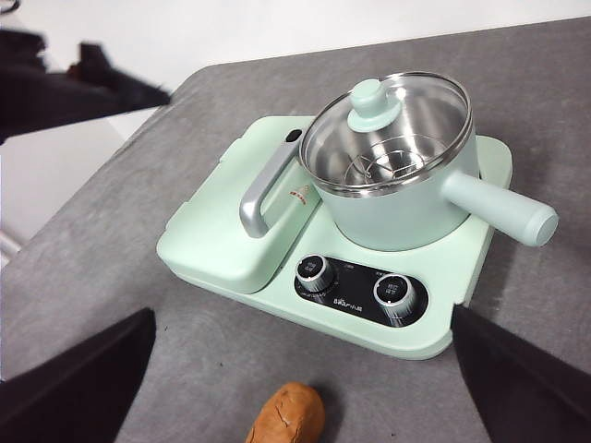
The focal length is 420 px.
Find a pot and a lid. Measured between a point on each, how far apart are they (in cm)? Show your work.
Pot: at (389, 151), depth ~ 39.4 cm
Lid: at (399, 126), depth ~ 39.1 cm
Difference across the image ~ 2.4 cm
Depth difference = 39.4 - 39.1 = 0.3 cm
Distance = sqrt(difference across the image**2 + depth difference**2) = sqrt(2.4**2 + 0.3**2) = 2.4 cm
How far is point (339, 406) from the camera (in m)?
0.380
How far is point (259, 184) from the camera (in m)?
0.436
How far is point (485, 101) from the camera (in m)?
0.567
